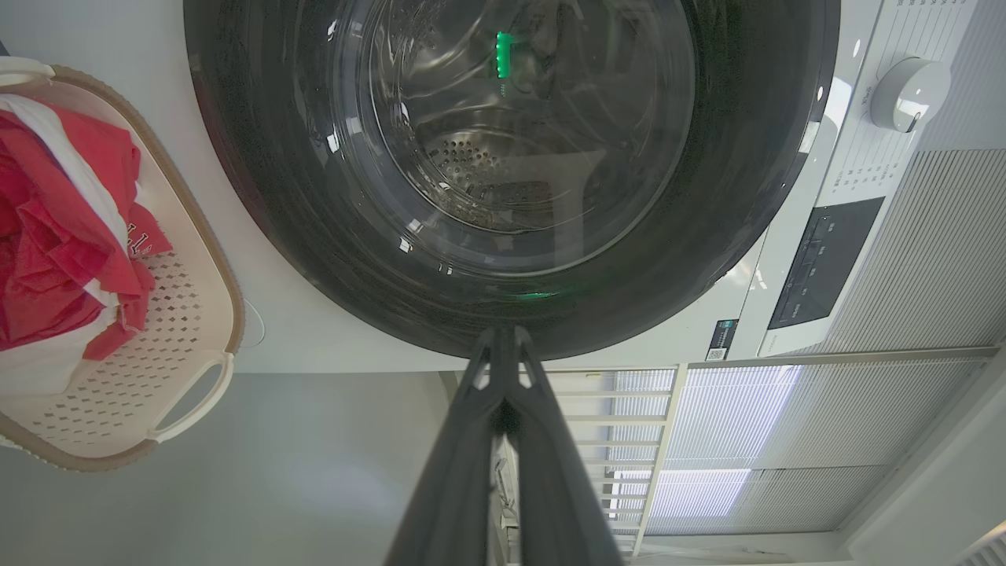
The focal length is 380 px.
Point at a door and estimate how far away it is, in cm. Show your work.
Position in the image: (732, 157)
Opposite edges: (229, 180), (794, 180)
Size in pixels = 794 - 229 = 565 px
Physical size: about 48.8 cm
Distance from the camera = focal length * physical size / size in pixels = 380 * 48.8 / 565 = 32.8 cm
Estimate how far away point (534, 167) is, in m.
0.373
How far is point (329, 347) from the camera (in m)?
0.510
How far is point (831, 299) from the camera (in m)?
0.444
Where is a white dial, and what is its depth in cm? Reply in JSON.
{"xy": [908, 90], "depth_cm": 29.4}
